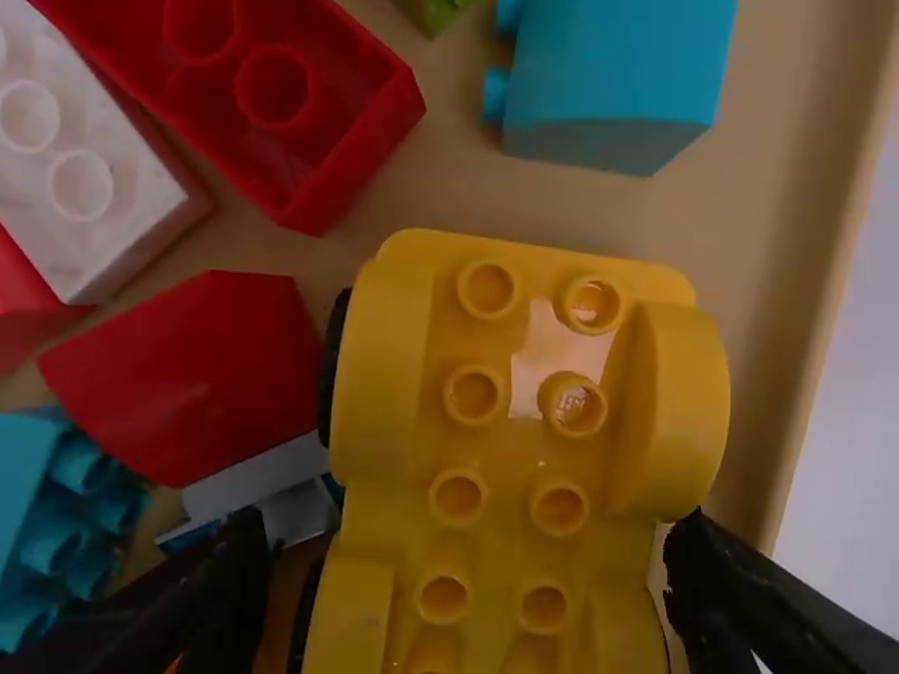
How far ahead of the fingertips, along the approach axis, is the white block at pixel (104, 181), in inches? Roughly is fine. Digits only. 1
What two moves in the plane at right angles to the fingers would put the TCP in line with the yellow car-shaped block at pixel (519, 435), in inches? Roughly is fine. 0 to the right / 1 up
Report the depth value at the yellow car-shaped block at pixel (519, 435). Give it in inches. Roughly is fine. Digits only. 3
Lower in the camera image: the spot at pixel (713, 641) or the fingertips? the spot at pixel (713, 641)
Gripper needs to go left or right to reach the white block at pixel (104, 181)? left
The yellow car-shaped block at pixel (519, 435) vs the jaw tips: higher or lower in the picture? higher
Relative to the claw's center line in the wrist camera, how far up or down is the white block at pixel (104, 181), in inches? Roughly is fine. 2 up
